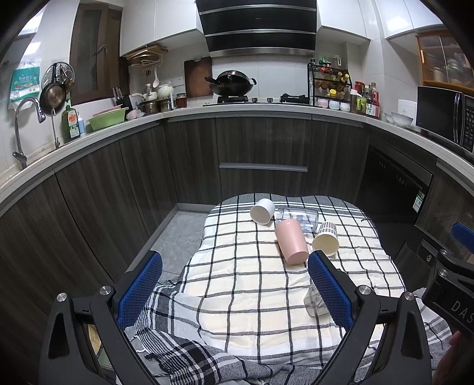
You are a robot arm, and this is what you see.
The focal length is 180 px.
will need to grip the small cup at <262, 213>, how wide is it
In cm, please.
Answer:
Approximately 8.6 cm.
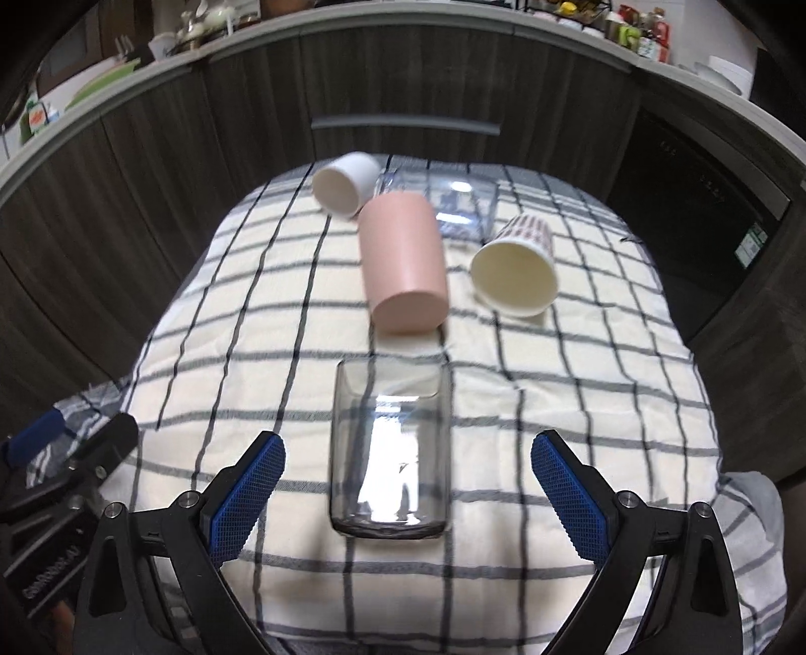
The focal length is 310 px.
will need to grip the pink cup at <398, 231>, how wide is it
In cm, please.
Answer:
Approximately 6.3 cm.
